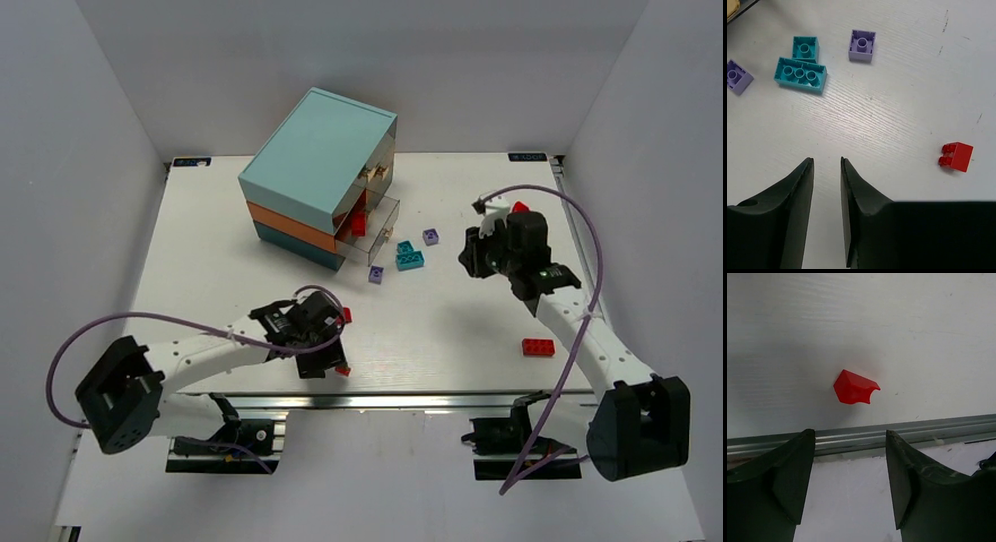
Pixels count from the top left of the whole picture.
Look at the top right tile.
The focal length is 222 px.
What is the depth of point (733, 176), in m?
0.304
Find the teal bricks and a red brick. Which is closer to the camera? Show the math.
Teal bricks: at (800, 74), depth: about 29.8 cm
Red brick: at (956, 156), depth: about 25.5 cm
Comparison: 25.5 < 29.8
Answer: red brick
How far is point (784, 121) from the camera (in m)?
0.306
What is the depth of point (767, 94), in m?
0.311
